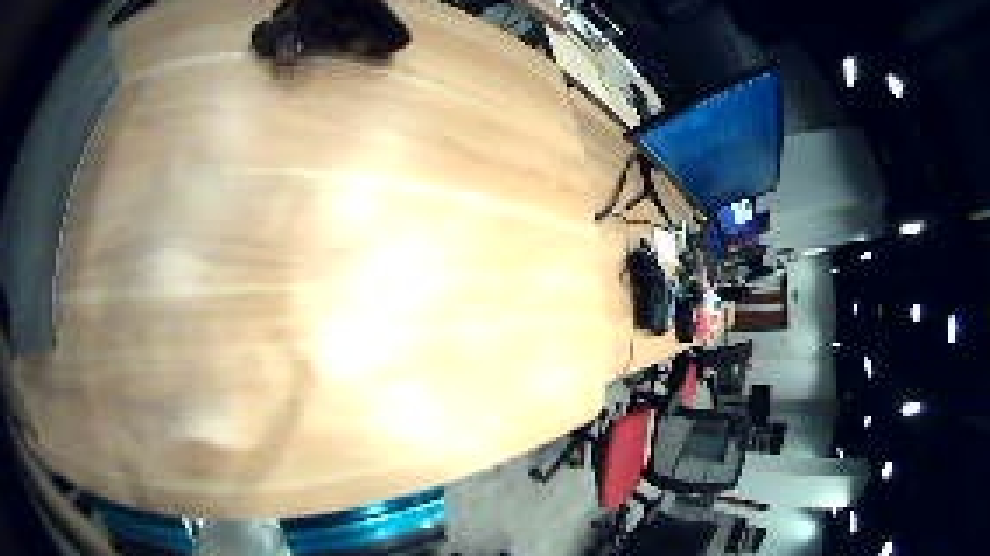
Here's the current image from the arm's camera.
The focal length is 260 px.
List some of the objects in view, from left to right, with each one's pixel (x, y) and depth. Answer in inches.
1. red office chair: [627, 438], 38.1 in
2. red office chair: [690, 379], 58.1 in

